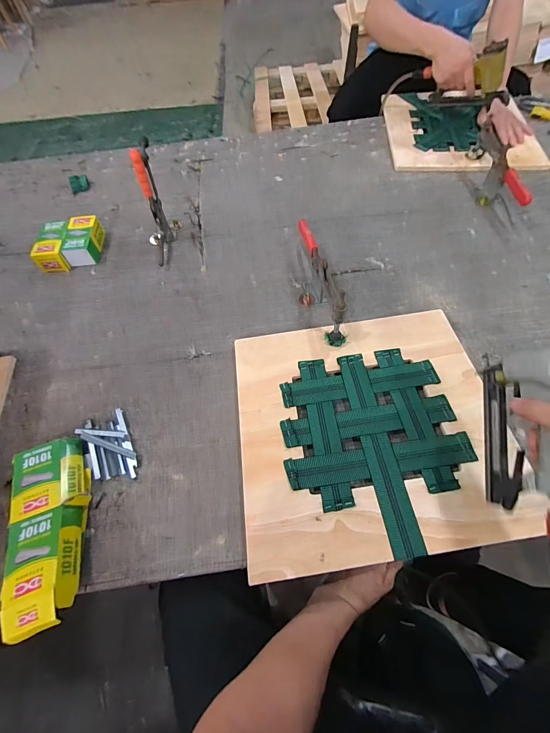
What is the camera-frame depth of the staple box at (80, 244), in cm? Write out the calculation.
Edge pixels: (82, 215), (82, 266)
Actual size parallel to the image plane ≈ 12.5 cm
Size in the image = 266 − 215 = 51 px
Focal length ≈ 330 px
Distance = focal length × actual size / size in the image = 330 × 12.5 / 51 = 80.9 cm
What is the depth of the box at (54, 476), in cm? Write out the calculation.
Edge pixels: (77, 439), (9, 525)
Actual size parallel to the image plane ≈ 17.5 cm
Size in the image = √((77 − 9)² + (525 − 439)²) = 110 px
Distance = focal length × actual size / size in the image = 330 × 17.5 / 110 = 52.5 cm
